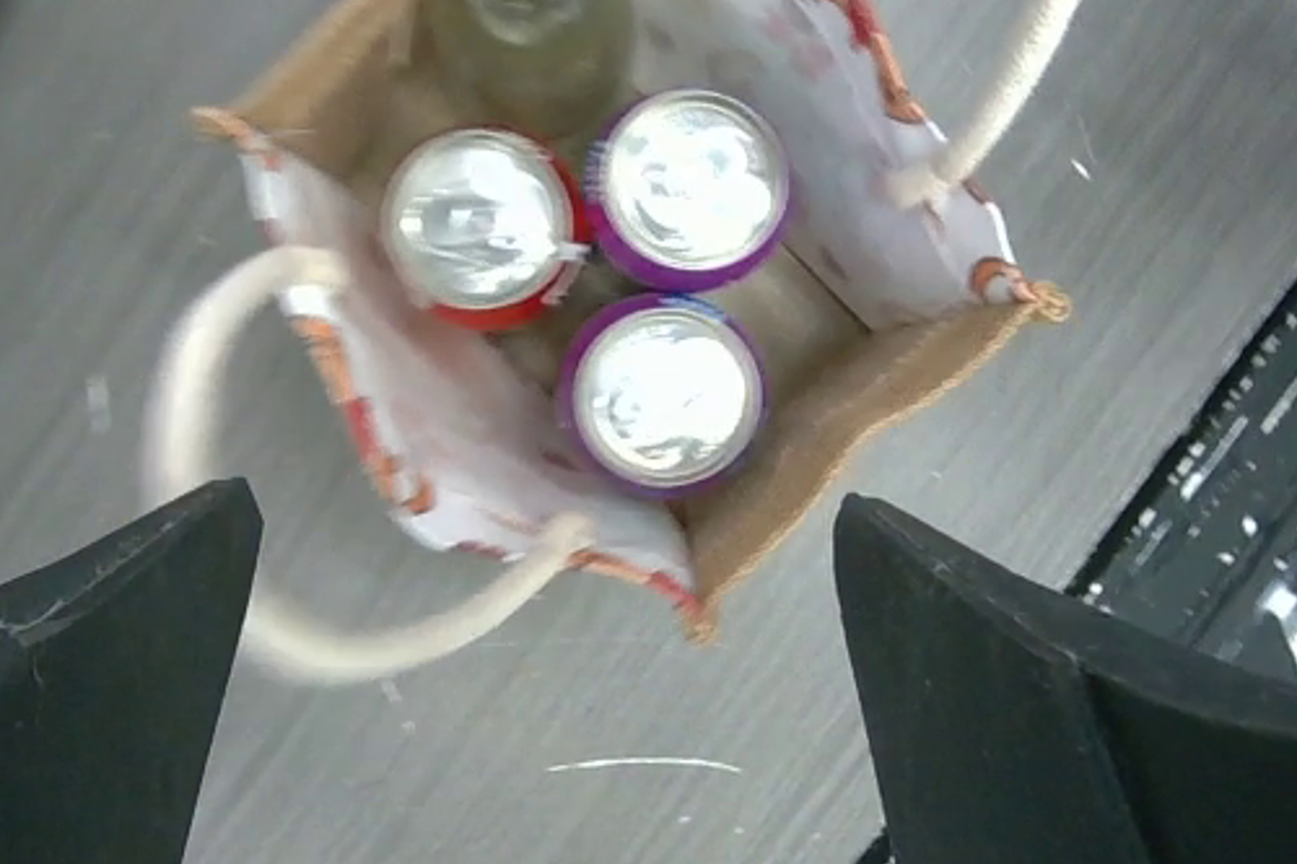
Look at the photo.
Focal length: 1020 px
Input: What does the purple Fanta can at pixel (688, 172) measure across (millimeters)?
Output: Somewhere near 61 millimeters.
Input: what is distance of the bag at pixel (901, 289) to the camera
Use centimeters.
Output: 33.6 centimeters from the camera.
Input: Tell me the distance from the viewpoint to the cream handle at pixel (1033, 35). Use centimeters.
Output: Approximately 21.2 centimeters.
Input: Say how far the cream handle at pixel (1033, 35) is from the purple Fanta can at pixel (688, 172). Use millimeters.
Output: It's about 114 millimeters.
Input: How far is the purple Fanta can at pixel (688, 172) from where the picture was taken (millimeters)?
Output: Approximately 308 millimeters.
